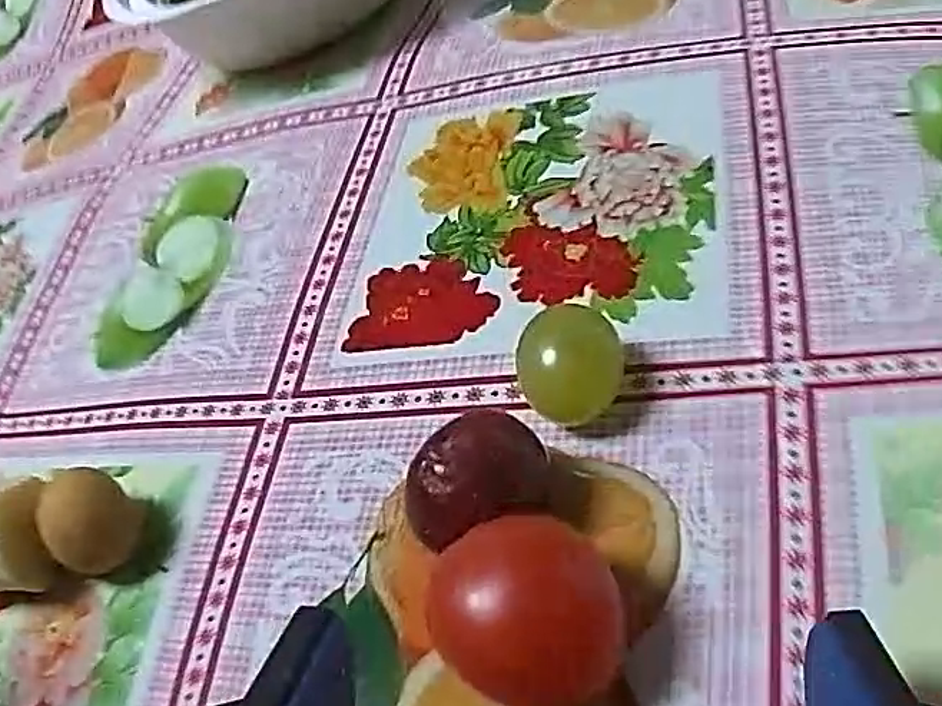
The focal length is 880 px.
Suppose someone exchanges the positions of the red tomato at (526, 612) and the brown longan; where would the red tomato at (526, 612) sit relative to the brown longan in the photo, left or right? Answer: Left
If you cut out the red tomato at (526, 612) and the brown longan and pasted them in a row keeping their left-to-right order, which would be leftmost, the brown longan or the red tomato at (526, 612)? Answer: The brown longan
